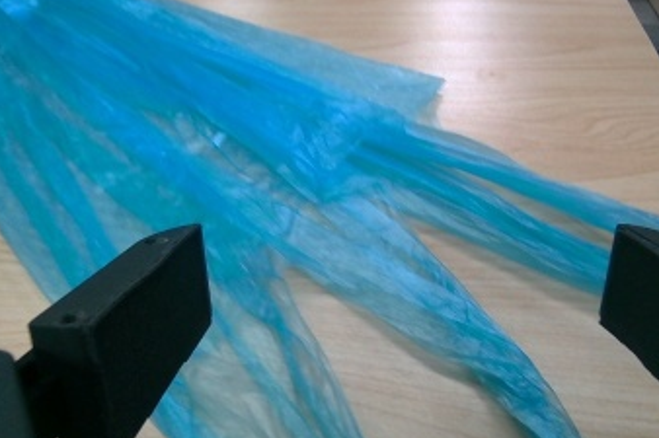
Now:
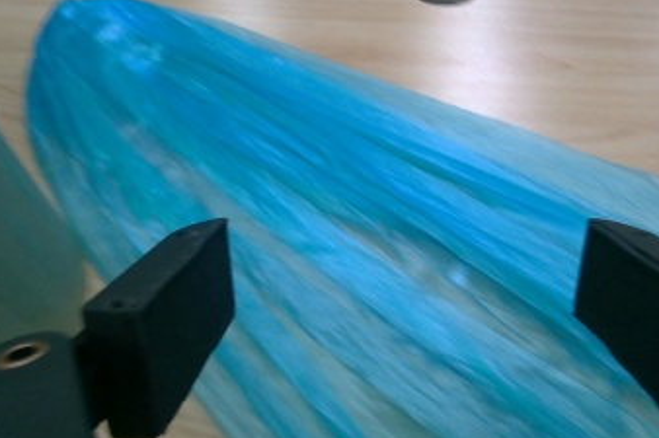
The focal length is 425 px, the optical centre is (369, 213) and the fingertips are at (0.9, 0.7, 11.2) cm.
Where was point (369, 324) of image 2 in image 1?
[137, 171]
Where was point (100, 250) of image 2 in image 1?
out of view
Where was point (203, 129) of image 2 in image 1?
[53, 51]
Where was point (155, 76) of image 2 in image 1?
[25, 16]
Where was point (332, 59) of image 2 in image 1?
[184, 0]
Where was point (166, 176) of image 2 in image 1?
[13, 84]
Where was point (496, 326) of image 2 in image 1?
[232, 170]
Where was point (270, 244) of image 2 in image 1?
[80, 125]
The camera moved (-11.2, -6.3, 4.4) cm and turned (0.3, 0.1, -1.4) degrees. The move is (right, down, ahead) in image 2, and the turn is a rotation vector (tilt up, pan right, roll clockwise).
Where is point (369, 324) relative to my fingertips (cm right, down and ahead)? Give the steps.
In image 1: (137, 171)
Lens distortion: small
Without the rotation = (137, 171) rotated by (-0.3, -0.1, 1.4) degrees = (137, 168)
Disparity in x = 137 - 369 = -232 px
Pixels from centre = 137 - 369 = -232 px
Depth = (focal length * move right - pixels from centre * move ahead) / disparity = (425 * (-11.2) - (-232) * 4.4) / (-232) = (-4760 - (-1020.8)) / (-232) = -3739.2 / (-232) = 16.1 cm
Right of the camera = (x - centre x) * depth / focal length = (369 - 369) * 16.1 / 425 = 0.0 cm
Down from the camera = (y - centre y) * depth / focal length = (324 - 213) * 16.1 / 425 = 4.2 cm
From the fingertips = (right, down, depth) - fingertips = (0.0, 4.2, 16.1) - (0.9, 0.7, 11.2) = (-0.9, 3.5, 4.9) cm
Would closing now pinch that exact spot? no
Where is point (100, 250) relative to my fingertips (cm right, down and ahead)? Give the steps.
In image 1: out of view, so can't triangulate
Depth by eye ~ 18.0 cm
Right of the camera = (x - centre x) * depth / focal length = (100 - 369) * 18.0 / 425 = -11.4 cm
Down from the camera = (y - centre y) * depth / focal length = (250 - 213) * 18.0 / 425 = 1.6 cm
From the fingertips = (right, down, depth) - fingertips = (-11.4, 1.6, 18.0) - (0.9, 0.7, 11.2) = (-12.3, 0.9, 6.8) cm
Would closing now pinch that exact spot? no
